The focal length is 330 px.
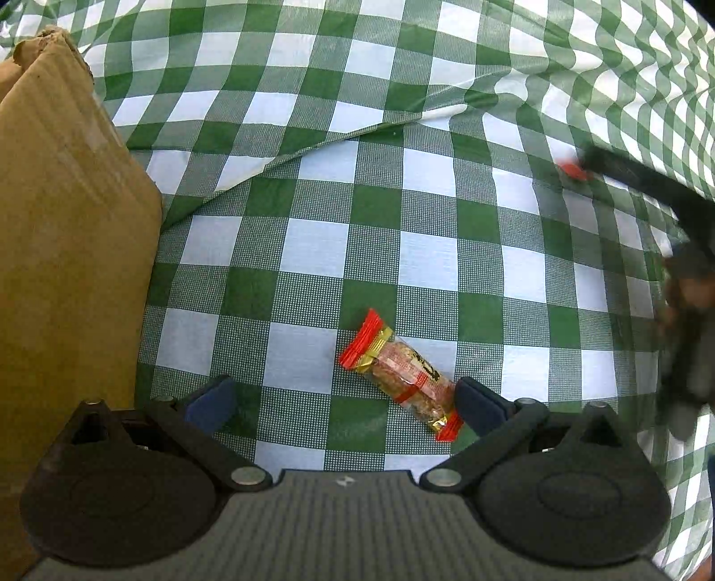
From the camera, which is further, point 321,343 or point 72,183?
point 321,343

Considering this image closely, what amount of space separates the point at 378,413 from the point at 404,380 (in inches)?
0.78

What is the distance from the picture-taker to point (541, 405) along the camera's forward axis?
0.087 metres

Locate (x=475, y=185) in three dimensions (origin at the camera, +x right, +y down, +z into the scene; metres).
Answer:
(0.076, -0.067, 0.180)

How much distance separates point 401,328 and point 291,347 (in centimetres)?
5.2

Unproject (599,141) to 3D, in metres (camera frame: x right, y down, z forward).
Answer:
(0.225, -0.140, 0.208)

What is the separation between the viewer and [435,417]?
13.5 centimetres

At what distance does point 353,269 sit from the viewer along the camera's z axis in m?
0.160

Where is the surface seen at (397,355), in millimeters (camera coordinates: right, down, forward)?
(21, 25, 140)

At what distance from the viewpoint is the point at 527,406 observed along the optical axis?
0.089 m

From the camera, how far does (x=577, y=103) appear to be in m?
0.205

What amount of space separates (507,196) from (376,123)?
93 millimetres

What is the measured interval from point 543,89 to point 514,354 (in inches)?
8.32

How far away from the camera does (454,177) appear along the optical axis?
0.591 ft

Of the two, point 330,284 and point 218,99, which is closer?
point 330,284

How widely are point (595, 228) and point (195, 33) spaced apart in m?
0.326

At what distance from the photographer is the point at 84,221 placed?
97mm

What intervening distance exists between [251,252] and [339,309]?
0.173 ft

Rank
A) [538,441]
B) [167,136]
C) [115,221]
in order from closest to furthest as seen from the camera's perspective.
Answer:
[538,441]
[115,221]
[167,136]

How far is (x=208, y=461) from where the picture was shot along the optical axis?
0.062 m

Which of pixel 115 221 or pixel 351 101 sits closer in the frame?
pixel 115 221

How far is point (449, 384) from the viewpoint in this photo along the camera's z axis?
13.9 centimetres

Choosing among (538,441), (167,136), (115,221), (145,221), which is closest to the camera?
(538,441)
